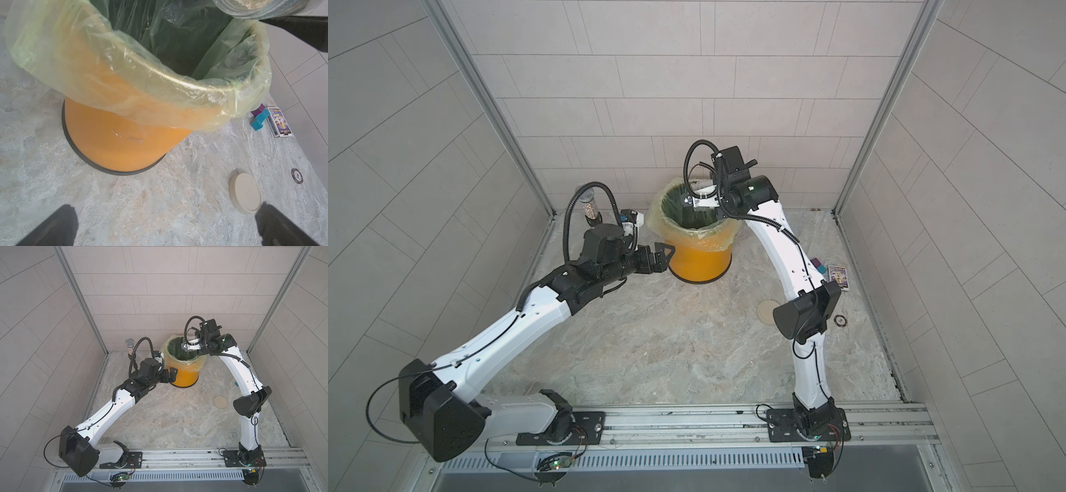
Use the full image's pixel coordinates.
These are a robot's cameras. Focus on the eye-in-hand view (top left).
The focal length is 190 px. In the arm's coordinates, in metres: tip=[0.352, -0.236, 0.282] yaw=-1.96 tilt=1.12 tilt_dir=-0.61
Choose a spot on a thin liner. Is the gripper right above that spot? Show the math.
Thin liner: at (42, 16)
Going straight down, the gripper lands at: (95, 233)
Gap right in the picture ≈ -0.100 m
Gap up in the picture ≈ 0.131 m
Picture right, in the arm's axes = (cos(yaw), sin(yaw)) = (cos(-1.96), sin(-1.96)) = (-0.379, -0.925)
Picture up, in the arm's axes = (-sin(yaw), cos(yaw)) = (0.925, -0.379)
Move = gap right × picture right + gap up × picture up = -0.100 × (-0.379, -0.925) + 0.131 × (0.925, -0.379) = (0.159, 0.043) m
Goal = tip + move = (0.352, -0.236) + (0.159, 0.043) = (0.511, -0.193) m
Distance to move = √(0.159² + 0.043²) = 0.165 m
Lined up (within 0.02 m)? 0.165 ≥ 0.02, so no
